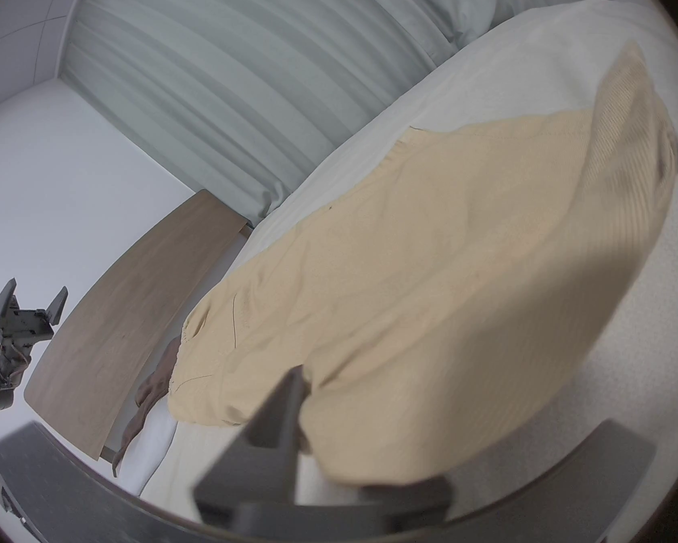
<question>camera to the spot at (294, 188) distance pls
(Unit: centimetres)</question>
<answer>114.2</answer>
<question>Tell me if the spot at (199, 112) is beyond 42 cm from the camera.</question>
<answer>Yes.</answer>
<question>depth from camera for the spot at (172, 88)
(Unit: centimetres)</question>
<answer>68.4</answer>
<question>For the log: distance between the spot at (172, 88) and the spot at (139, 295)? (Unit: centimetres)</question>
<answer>113.6</answer>
